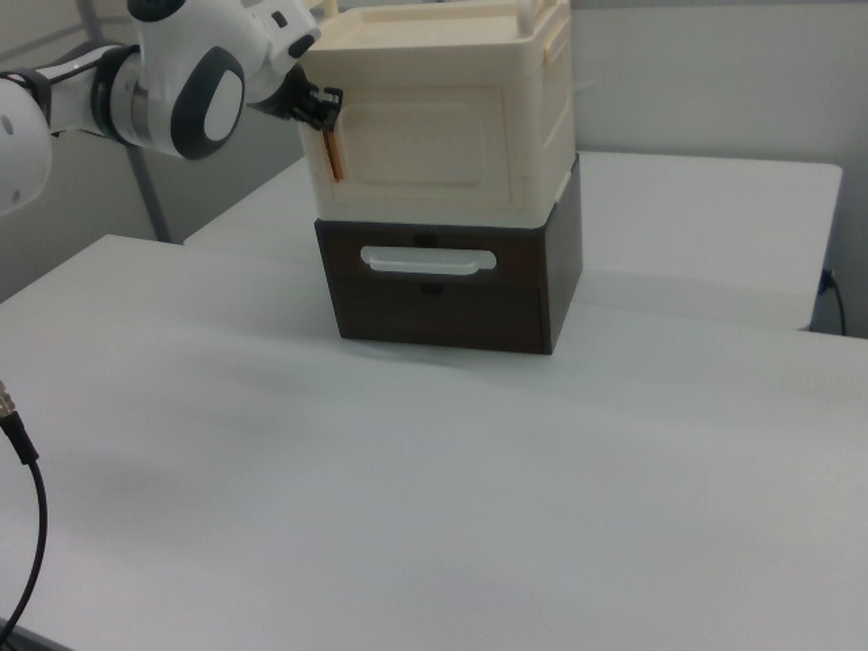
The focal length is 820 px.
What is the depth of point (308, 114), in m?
1.032
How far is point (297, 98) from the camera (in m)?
0.975
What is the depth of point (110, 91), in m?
0.818
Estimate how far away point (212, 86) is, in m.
0.805
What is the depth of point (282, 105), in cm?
96.6
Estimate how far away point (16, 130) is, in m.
0.618
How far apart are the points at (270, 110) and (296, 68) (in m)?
0.058
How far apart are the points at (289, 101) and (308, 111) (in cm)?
6.3
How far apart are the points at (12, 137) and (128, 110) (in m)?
0.213
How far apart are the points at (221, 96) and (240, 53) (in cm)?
6.3
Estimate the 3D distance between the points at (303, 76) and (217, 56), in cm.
17.7
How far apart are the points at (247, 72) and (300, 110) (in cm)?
14.0
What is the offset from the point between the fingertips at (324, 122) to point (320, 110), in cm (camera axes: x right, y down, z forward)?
0.2, -0.3, -5.3
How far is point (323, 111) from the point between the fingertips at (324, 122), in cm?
5.7
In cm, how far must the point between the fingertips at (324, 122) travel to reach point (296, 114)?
6.5
